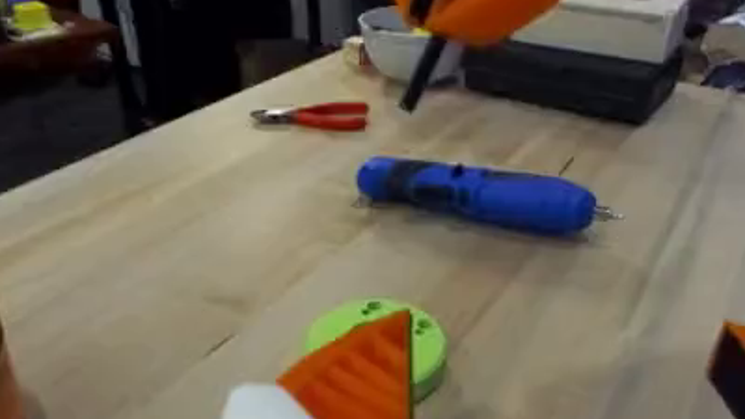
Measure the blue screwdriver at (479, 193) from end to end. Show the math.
Real size ≈ 23.7 cm
Opposite edges: (358, 173), (622, 218)
Apparent size = √((622 - 358)² + (218 - 173)²) = 268 px
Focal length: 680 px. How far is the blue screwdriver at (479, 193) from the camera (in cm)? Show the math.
Distance from the camera = focal length × real size / apparent size = 680 × 23.7 / 268 = 60.1 cm
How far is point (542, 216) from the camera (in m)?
0.550
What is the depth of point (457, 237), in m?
0.570
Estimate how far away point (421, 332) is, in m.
0.428
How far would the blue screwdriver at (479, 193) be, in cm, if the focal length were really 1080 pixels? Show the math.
Distance from the camera = focal length × real size / apparent size = 1080 × 23.7 / 268 = 95.5 cm
